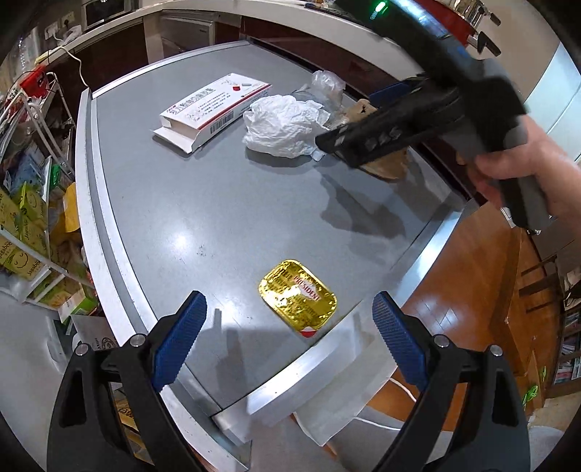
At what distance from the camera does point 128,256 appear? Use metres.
0.143m
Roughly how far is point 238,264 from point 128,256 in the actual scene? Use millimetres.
91mm
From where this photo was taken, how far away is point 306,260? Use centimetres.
16.7cm
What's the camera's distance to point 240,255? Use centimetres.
16.0cm
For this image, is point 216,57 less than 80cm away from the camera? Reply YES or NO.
YES
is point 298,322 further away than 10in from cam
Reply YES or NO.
NO
